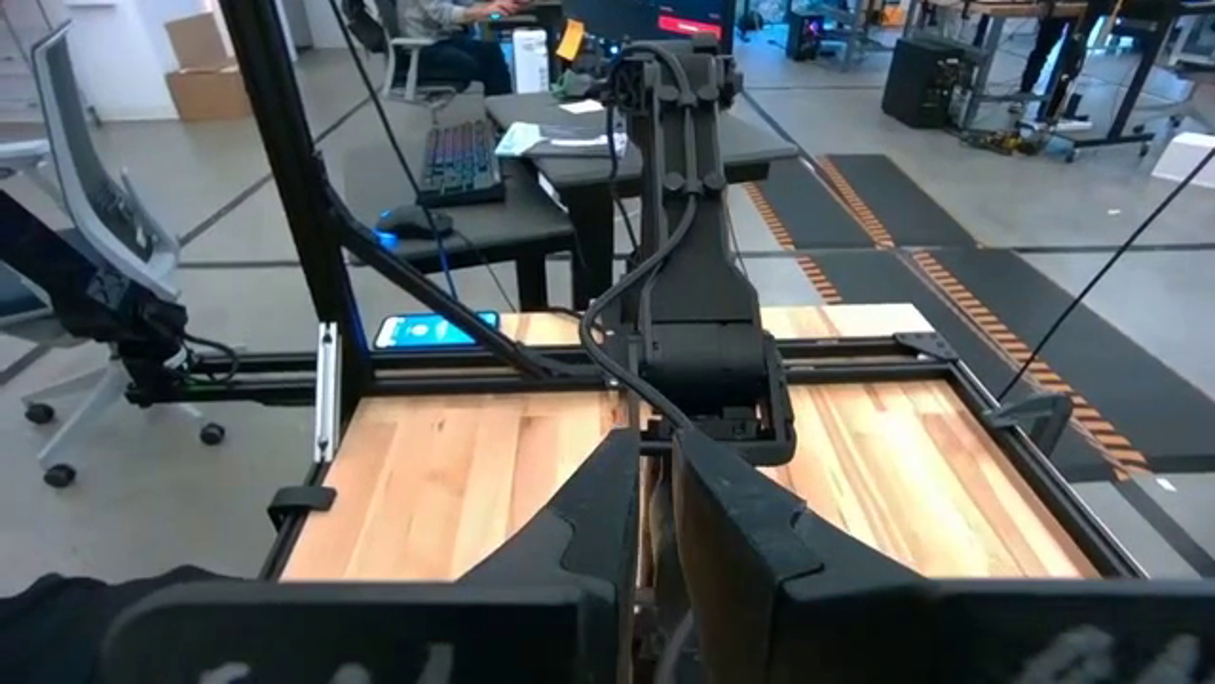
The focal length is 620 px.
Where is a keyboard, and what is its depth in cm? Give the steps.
Location: (462, 173)
Edges: (424, 168), (496, 160)
Size in the image = sqrt((496 - 424)^2 + (168 - 160)^2) = 72 px
Real size ≈ 13.4 cm
Depth = focal length * real size / size in the image = 620 * 13.4 / 72 = 115.4 cm
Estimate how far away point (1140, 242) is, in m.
2.994
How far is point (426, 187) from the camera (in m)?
1.066
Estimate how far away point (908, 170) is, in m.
3.847
